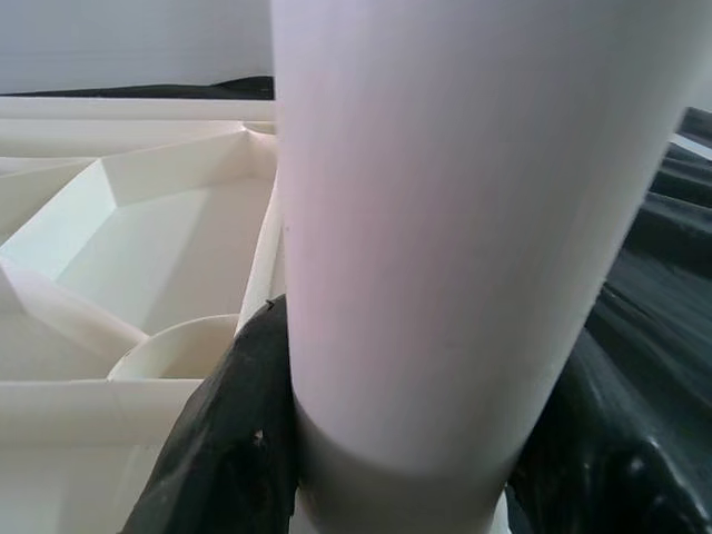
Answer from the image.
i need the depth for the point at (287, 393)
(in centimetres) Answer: 6.3 centimetres
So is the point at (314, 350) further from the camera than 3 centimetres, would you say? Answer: yep
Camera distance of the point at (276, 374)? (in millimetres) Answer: 64 millimetres
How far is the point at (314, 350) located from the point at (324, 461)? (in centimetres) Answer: 1.8 centimetres
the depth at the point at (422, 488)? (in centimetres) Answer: 6.1 centimetres
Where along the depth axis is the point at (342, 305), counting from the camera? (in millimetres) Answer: 52 millimetres
